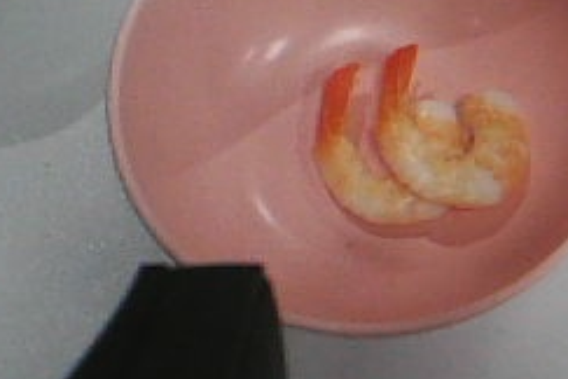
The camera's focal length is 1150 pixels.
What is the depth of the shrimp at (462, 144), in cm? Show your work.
Real size ≈ 4.9 cm
Edge pixels: (378, 99), (524, 177)
Size in the image = √((524 − 378)² + (177 − 99)²) = 166 px
Distance = focal length × real size ÷ size in the image = 1150 × 4.9 ÷ 166 = 33.9 cm
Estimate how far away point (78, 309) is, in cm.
32.9
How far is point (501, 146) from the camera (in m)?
0.333
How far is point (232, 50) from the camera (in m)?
0.338
